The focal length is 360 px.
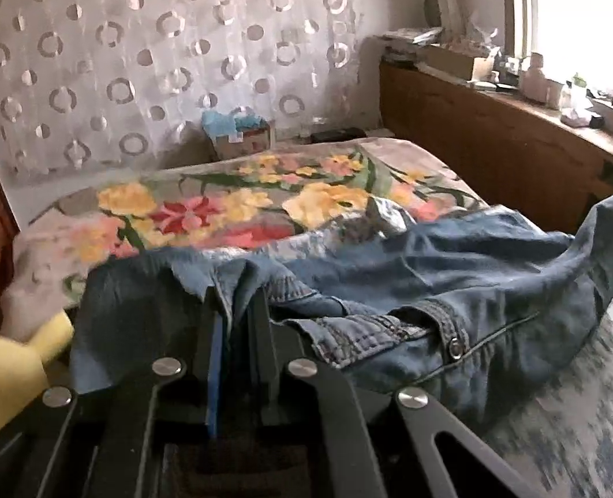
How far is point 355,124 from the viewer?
7.054ft

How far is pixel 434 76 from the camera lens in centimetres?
167.7

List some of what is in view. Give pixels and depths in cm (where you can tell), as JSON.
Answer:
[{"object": "blue-print cushion", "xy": [591, 408]}, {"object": "bed", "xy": [221, 218], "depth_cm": 97.4}, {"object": "jeans", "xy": [447, 287]}]

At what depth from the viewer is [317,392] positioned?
0.07 m

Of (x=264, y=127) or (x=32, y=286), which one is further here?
(x=264, y=127)

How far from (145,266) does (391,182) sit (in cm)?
99.5

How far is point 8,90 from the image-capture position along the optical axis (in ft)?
4.04

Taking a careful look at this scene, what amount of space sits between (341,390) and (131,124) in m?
1.94

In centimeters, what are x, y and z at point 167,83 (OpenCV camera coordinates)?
(-70.1, -86.1, 160.8)

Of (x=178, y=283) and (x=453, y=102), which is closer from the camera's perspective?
(x=178, y=283)

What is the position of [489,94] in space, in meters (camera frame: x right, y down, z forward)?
(0.910, -0.684, 1.428)

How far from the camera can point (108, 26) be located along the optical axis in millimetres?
1305

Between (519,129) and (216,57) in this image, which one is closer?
(519,129)

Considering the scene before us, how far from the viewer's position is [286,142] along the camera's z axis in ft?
6.50

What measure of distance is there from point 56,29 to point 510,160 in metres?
2.28

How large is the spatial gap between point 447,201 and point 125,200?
1.03 m

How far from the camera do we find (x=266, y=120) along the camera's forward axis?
1.93 meters

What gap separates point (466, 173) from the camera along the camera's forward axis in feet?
5.62
